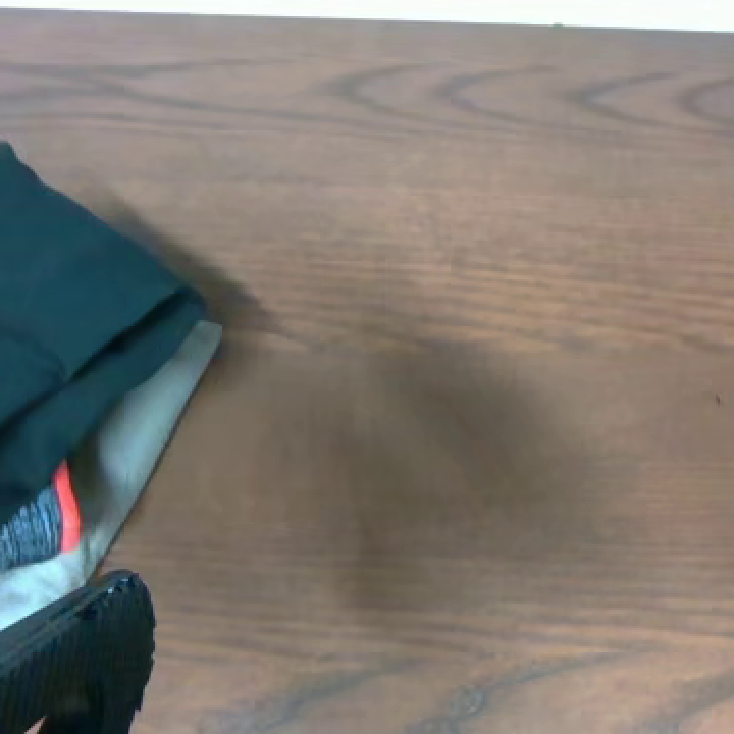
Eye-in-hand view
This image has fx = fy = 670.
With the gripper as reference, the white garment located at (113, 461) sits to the left.
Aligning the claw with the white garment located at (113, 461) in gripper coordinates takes 178 mm to the left and 122 mm down.
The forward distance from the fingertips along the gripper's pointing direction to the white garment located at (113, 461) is 214 mm.
